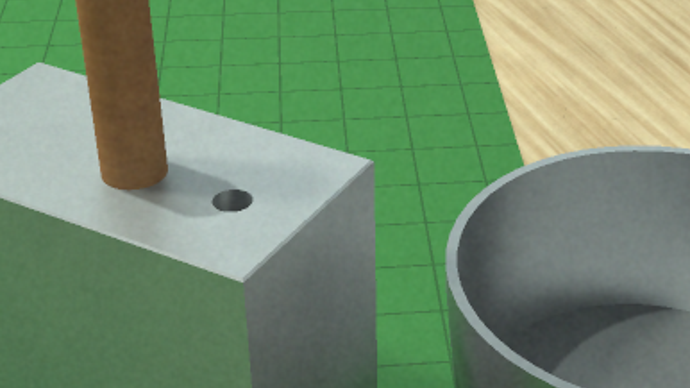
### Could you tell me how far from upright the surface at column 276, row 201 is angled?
90 degrees

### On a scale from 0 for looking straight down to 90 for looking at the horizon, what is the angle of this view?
57 degrees

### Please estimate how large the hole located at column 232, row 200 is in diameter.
0.8 cm

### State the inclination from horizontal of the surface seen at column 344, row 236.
90 degrees

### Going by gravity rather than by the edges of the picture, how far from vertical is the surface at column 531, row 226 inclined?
5 degrees

